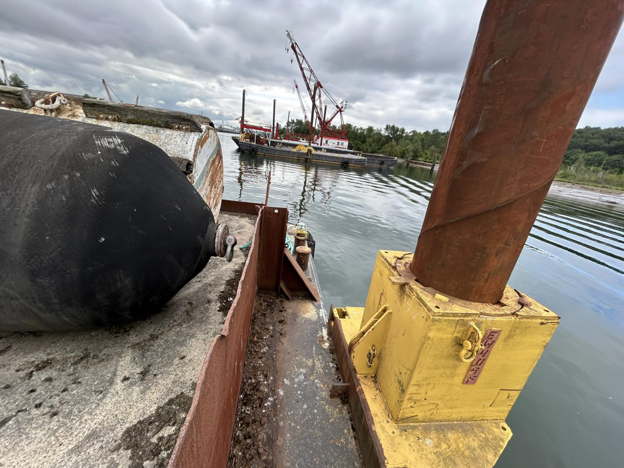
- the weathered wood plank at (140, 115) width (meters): 0.28
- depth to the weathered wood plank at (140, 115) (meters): 4.92
